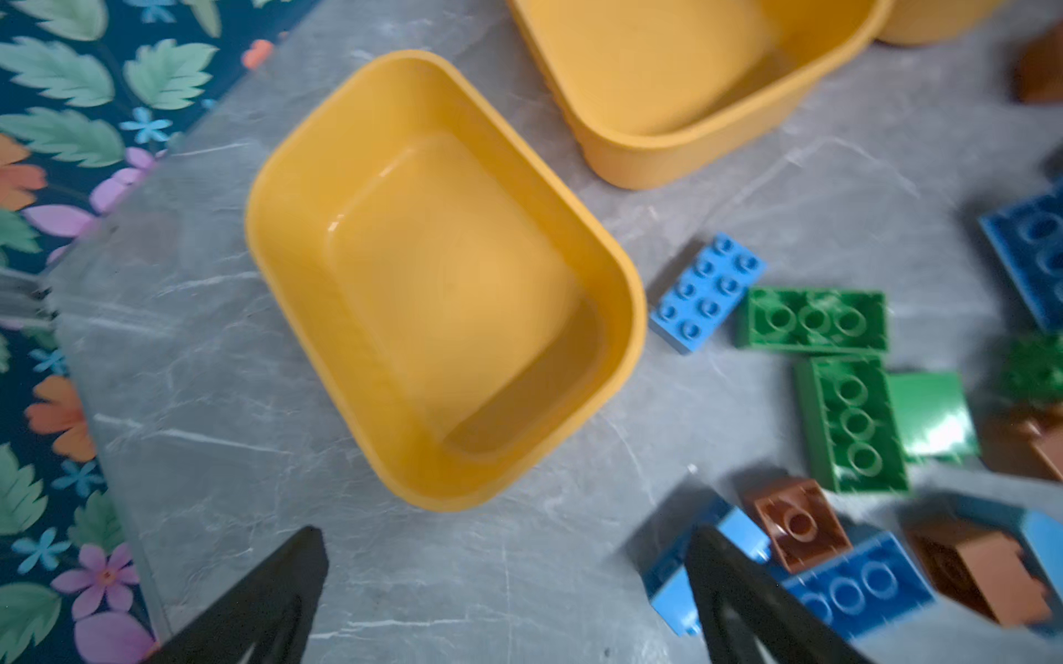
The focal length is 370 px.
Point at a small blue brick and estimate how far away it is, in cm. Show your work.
Position in the image: (706, 294)
Endpoints: (666, 340), (744, 247)
Size in pixels = √((744 − 666)² + (340 − 247)²) = 121 px
Actual size ≈ 6.7 cm
Distance from the camera = focal length × actual size ÷ size in pixels = 370 × 6.7 ÷ 121 = 20.5 cm
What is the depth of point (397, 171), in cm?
29.0
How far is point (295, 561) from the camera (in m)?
0.080
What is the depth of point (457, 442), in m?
0.245
